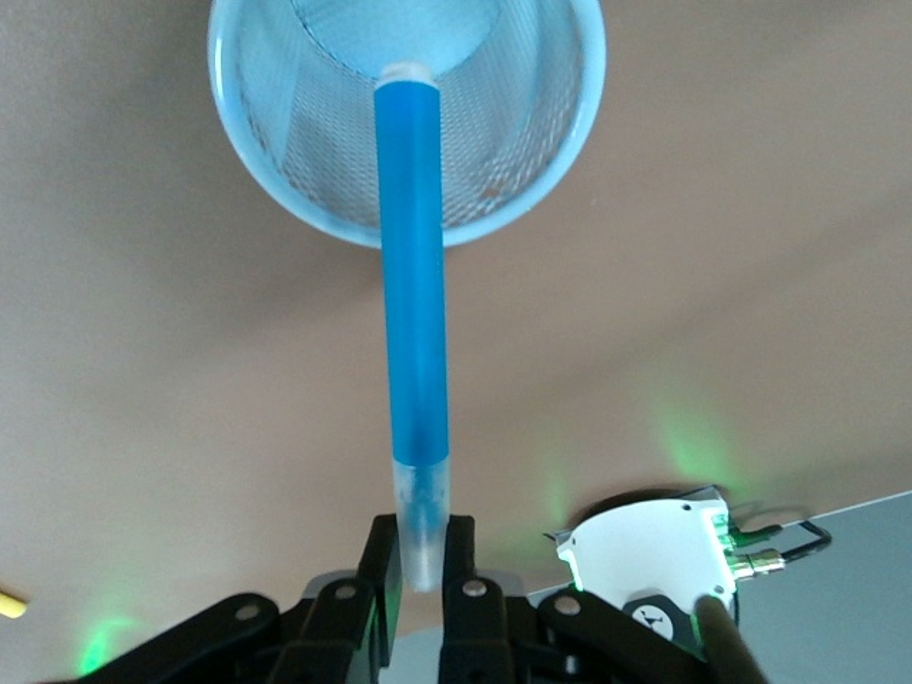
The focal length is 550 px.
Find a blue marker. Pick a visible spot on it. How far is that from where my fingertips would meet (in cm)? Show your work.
Where the fingertips would meet: at (423, 545), depth ≈ 16.4 cm
Blue marker: at (406, 96), depth ≈ 11.6 cm
Ahead = object depth − fingertip depth = 11.6 − 16.4 = -4.8 cm
Right of the fingertips ≈ 0.0 cm
Down from the fingertips ≈ -11.2 cm
Total distance = √(ahead² + right² + down²) = √((-4.8)² + 0.0² + (-11.2)²) = 12.2 cm
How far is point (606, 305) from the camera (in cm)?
33.5
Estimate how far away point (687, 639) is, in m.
0.471
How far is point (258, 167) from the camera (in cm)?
13.9
